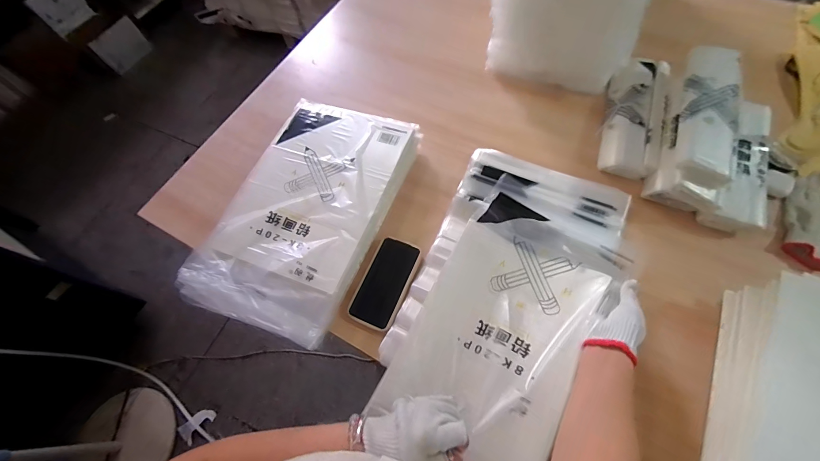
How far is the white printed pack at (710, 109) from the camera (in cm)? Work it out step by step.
Edge pixels: (715, 46), (699, 184)
True size ≈ 24.9 cm
Size in the image = √((715 - 699)² + (184 - 46)²) = 139 px
Focal length ≈ 350 px
Distance from the camera = focal length × true size / size in the image = 350 × 24.9 / 139 = 62.7 cm
